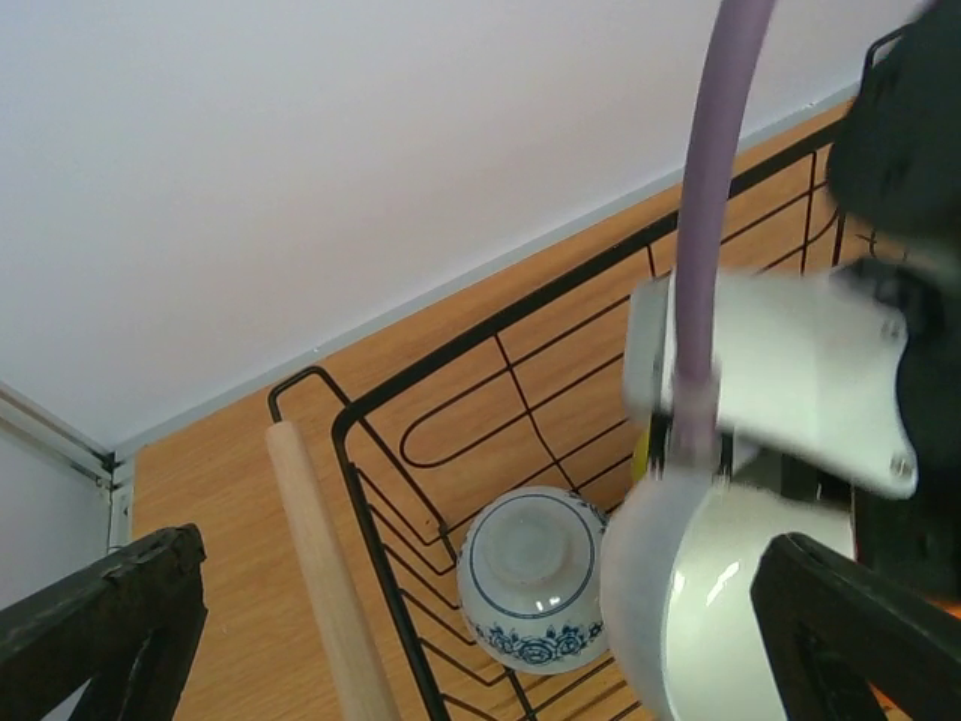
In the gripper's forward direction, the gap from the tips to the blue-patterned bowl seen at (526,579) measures 176 millimeters.
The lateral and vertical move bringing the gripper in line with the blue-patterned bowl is 26 millimeters right and 190 millimeters down.
